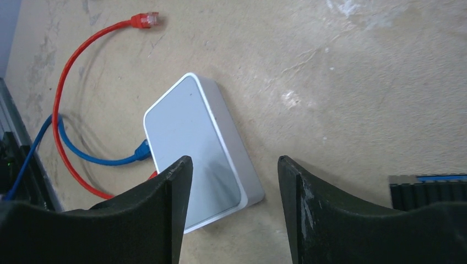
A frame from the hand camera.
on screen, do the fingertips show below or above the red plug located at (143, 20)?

The fingertips appear below the red plug located at (143, 20) in the image.

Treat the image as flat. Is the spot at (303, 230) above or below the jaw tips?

In the image, the spot at (303, 230) is below the jaw tips.

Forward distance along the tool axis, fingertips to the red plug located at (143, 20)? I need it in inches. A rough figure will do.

The red plug located at (143, 20) is 6 in ahead.

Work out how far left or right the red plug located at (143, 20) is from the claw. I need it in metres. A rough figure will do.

About 0.09 m left, I think.

